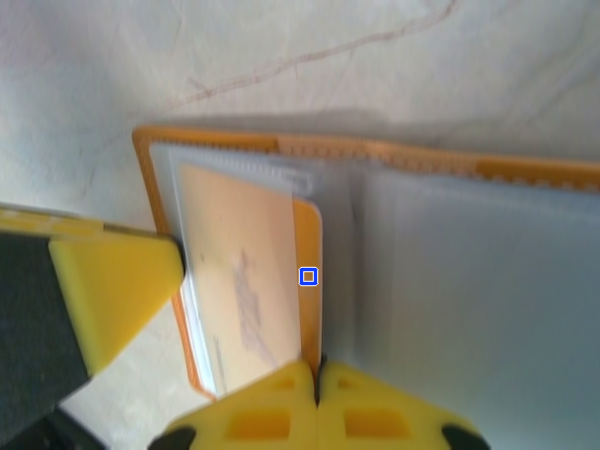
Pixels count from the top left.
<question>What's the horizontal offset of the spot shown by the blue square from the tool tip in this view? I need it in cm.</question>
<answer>left: 0.2cm</answer>
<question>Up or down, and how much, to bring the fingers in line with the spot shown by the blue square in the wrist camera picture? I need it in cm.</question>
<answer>up: 2.6cm</answer>
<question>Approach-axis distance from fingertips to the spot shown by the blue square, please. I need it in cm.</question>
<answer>approx. 0.8cm</answer>
